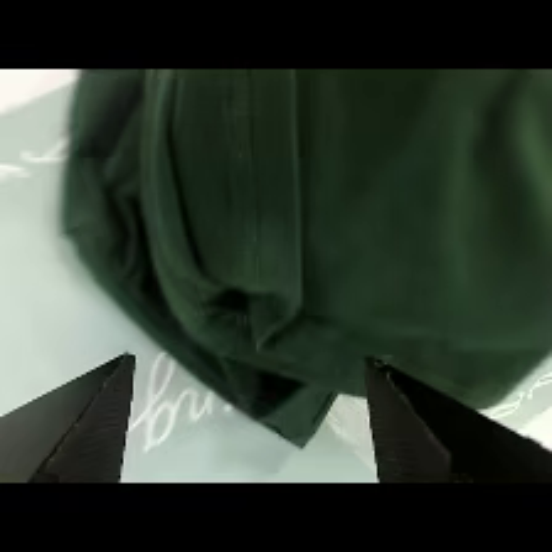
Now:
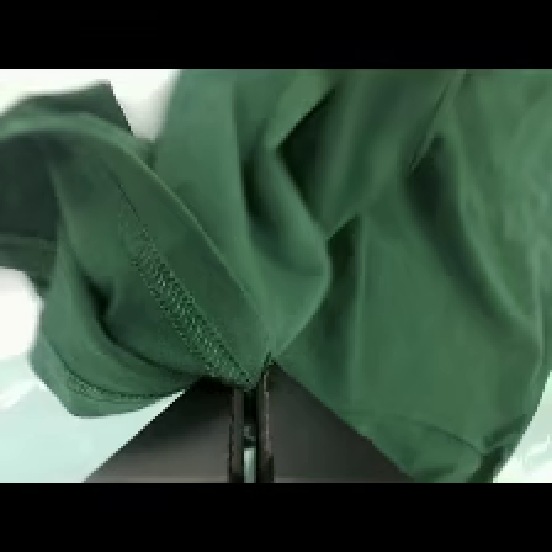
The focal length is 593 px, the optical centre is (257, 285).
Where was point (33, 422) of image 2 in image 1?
out of view
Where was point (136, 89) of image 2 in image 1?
out of view
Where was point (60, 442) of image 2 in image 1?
out of view
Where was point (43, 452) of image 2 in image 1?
out of view
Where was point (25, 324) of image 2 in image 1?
out of view
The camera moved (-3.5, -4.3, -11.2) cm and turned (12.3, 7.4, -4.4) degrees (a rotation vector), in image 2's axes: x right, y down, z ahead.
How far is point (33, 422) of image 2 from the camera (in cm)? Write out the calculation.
Same point in image 1: out of view, so can't triangulate
Depth by eye: about 29.5 cm
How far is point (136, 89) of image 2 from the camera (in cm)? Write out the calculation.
Same point in image 1: out of view, so can't triangulate
Depth by eye: about 30.7 cm
